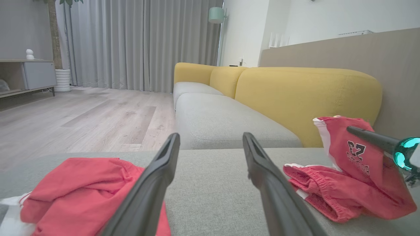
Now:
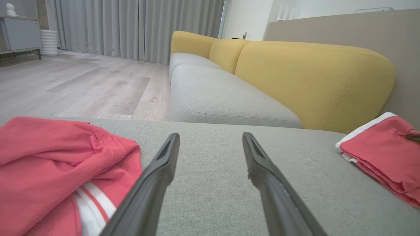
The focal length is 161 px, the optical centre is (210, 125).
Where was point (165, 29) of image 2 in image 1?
[168, 61]
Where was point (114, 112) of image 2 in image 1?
[124, 142]
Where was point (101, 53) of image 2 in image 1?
[110, 86]
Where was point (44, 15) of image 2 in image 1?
[58, 56]
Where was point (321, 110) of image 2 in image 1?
[317, 129]
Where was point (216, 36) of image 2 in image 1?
[214, 64]
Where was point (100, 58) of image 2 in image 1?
[108, 92]
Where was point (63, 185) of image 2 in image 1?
[109, 207]
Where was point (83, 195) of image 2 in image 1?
hidden
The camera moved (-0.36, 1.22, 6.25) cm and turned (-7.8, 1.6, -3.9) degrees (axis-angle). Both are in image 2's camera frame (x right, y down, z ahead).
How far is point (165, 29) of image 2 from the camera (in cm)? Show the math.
In image 1: (168, 61)
Lens distortion: small
With the camera's turn undone = (168, 61) rotated by (7.8, -1.6, 3.9) degrees = (166, 30)
Disparity in x = 166 - 165 = 1 px, too small to triangulate
Estimated depth ≈ 306.2 cm
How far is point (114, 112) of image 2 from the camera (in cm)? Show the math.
In image 1: (124, 142)
Lens distortion: small
With the camera's turn undone = (124, 142) rotated by (7.8, -1.6, 3.9) degrees = (118, 114)
Disparity in x = 118 - 114 = 4 px, too small to triangulate
Estimated depth ≈ 113.2 cm
